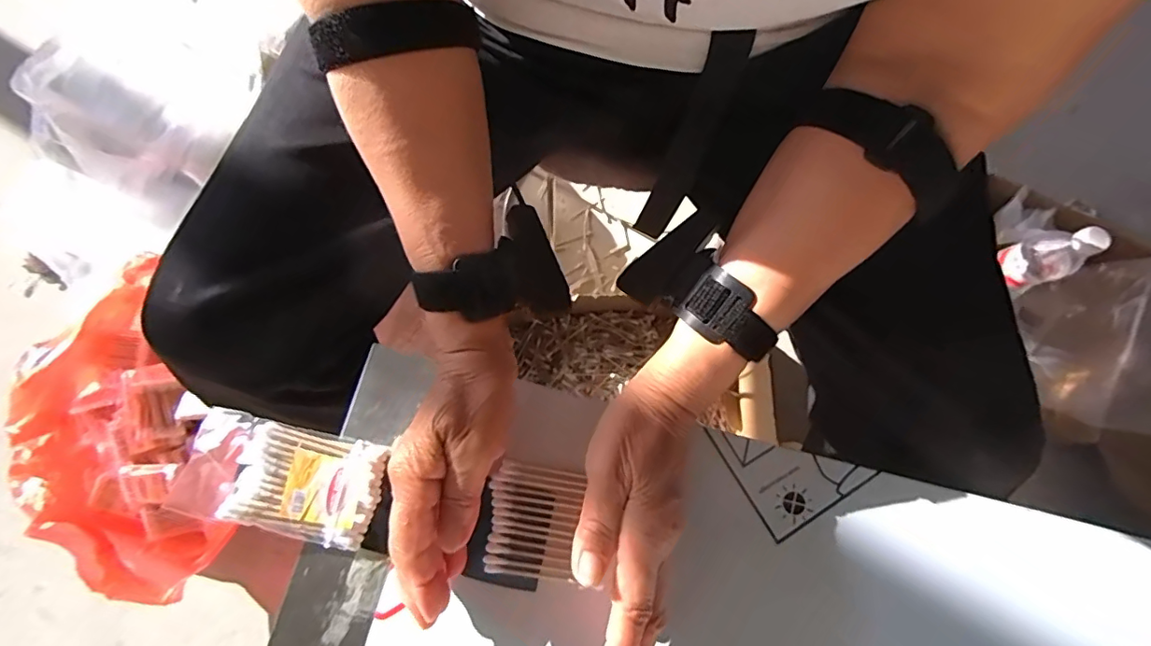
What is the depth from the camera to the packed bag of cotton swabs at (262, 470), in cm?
32.3
